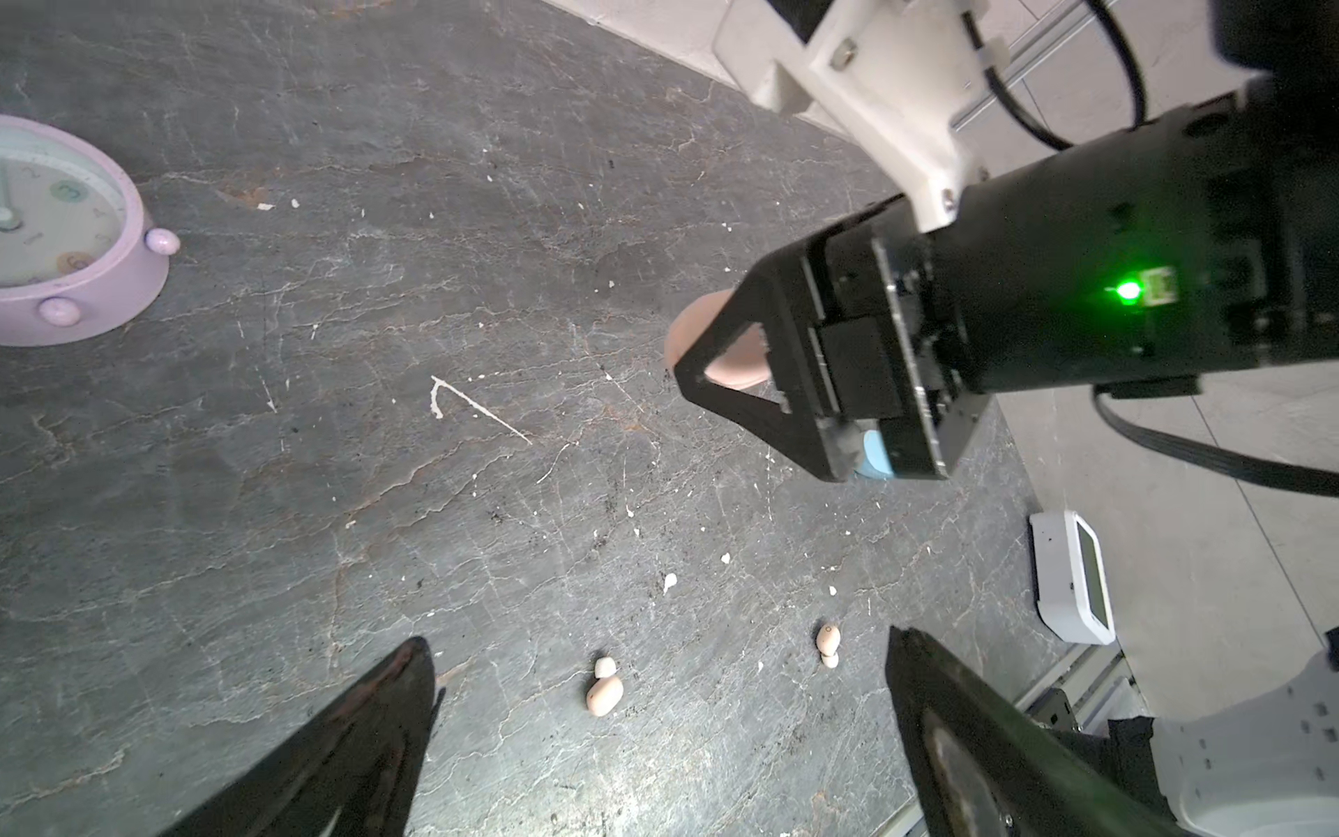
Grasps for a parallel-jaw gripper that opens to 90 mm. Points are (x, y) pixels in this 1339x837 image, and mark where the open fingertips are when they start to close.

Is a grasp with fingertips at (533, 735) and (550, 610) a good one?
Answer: No

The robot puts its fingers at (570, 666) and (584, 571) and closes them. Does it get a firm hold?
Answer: No

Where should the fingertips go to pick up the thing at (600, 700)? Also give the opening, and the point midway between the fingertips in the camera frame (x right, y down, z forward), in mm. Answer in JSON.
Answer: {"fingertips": [[567, 688], [629, 682]], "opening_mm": 38, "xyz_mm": [-40, 157, 270]}

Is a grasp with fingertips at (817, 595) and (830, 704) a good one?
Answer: Yes

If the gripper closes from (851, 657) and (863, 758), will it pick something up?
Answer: No

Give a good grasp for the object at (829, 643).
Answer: [[797, 650], [846, 643]]

